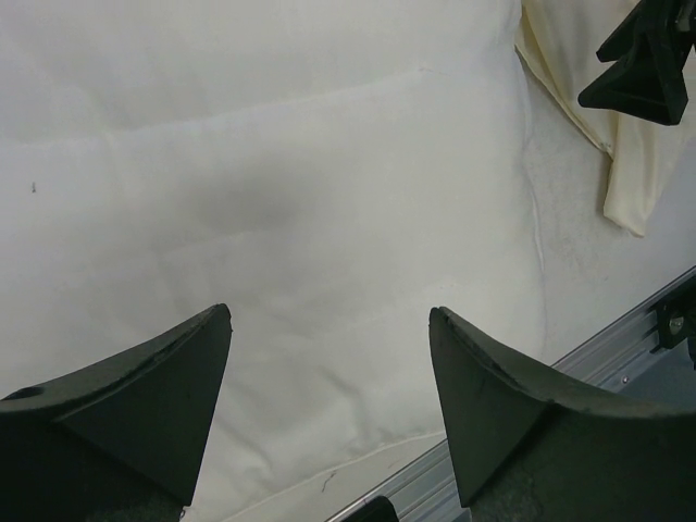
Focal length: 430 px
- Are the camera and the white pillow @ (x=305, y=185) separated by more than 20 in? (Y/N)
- N.
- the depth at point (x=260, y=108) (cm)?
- About 20.6 cm.
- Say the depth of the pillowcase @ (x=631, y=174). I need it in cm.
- About 43.2 cm.
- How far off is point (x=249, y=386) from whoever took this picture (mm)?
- About 228 mm.
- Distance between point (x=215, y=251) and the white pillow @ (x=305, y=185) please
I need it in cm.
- About 5.6 cm.
